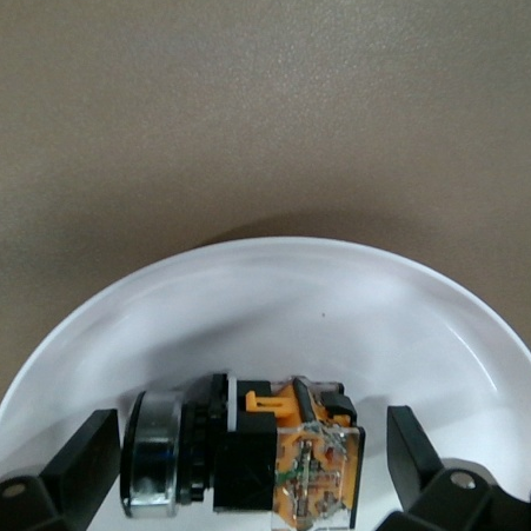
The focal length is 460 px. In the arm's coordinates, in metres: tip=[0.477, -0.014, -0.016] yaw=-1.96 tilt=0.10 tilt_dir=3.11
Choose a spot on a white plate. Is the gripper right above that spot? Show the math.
White plate: at (359, 316)
Where the gripper would land: (252, 416)
Error right in the image ≈ 0.036 m
Error up in the image ≈ 0.041 m
Image right, in the arm's axes = (cos(yaw), sin(yaw)) = (cos(-1.96), sin(-1.96)) = (-0.379, -0.925)
Image up, in the arm's axes = (-sin(yaw), cos(yaw)) = (0.925, -0.379)
Move = error right × image right + error up × image up = 0.036 × (-0.379, -0.925) + 0.041 × (0.925, -0.379) = (0.024, -0.049) m
Target = tip + move = (0.477, -0.014) + (0.024, -0.049) = (0.501, -0.063) m
Length of the move = √(0.024² + (-0.049)²) = 0.055 m
Lined up (within 0.02 m)? 0.055 ≥ 0.02, so no
